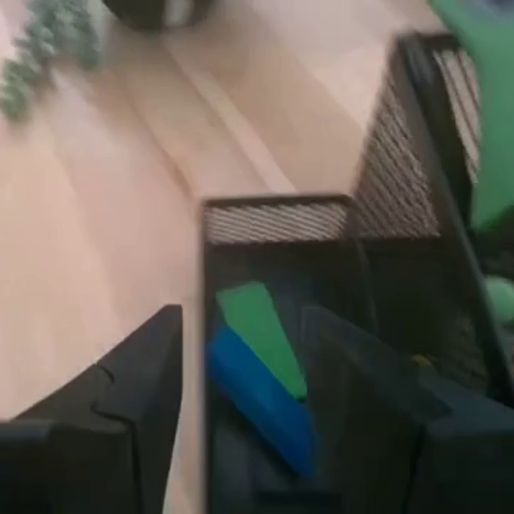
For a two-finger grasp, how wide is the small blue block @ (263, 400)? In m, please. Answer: That'd be about 0.015 meters.
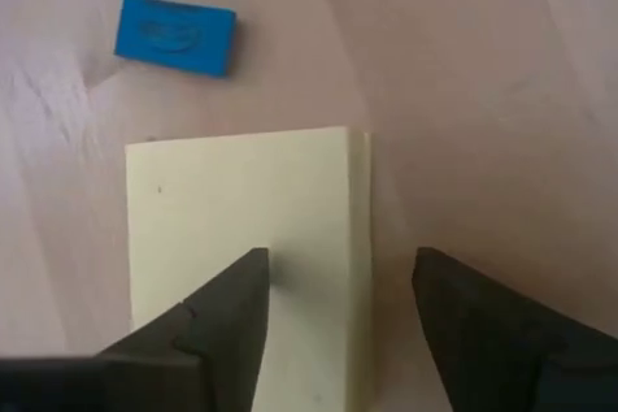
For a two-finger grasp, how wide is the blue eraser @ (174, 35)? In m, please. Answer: That'd be about 0.018 meters.
